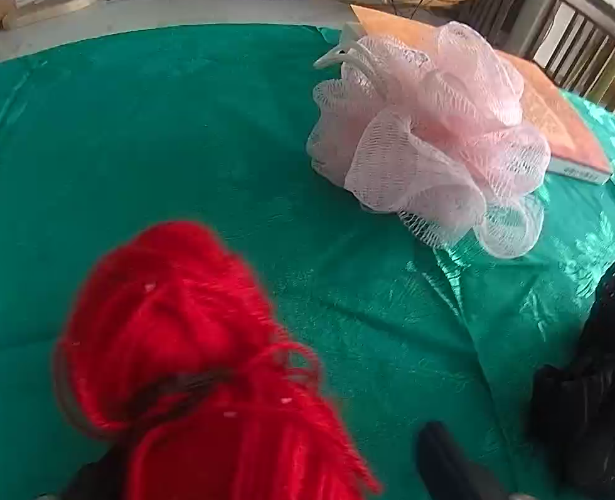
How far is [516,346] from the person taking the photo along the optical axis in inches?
6.14

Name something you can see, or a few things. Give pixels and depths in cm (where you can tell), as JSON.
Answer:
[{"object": "pink mesh bath pouf", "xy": [428, 141]}, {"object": "red yarn skein", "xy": [215, 423], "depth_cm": 7.1}, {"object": "green tablecloth", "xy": [153, 141], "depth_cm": 19.3}]

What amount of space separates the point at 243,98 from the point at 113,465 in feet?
0.690

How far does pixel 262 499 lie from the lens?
0.196ft

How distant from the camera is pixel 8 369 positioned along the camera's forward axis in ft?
0.372

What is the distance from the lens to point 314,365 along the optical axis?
13.3cm

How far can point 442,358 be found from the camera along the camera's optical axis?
0.146 meters

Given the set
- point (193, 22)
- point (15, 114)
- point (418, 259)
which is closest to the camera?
point (418, 259)

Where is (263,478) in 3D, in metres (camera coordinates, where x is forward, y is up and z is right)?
(0.063, -0.042, -0.008)

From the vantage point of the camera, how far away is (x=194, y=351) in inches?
3.25

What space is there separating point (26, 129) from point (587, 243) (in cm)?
37.3

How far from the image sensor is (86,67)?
0.238m

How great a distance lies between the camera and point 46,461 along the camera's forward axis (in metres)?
0.098

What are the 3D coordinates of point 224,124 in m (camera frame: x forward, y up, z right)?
(0.208, 0.072, -0.045)

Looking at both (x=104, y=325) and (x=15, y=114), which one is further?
(x=15, y=114)

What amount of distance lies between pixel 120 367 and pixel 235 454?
0.105 feet

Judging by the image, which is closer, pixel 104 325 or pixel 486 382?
pixel 104 325

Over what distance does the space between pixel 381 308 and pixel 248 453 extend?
9.9 cm
